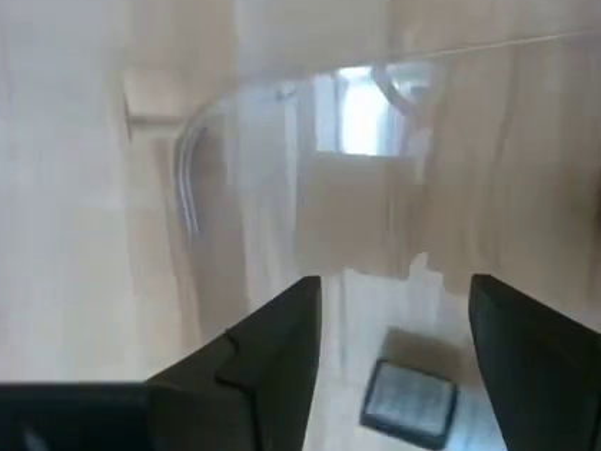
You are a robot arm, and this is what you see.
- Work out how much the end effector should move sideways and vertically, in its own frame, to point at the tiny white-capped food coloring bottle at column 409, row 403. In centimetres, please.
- Right 0.5 cm; down 3.9 cm.
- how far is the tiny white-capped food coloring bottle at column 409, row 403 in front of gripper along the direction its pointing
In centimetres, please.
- 0.9 cm.
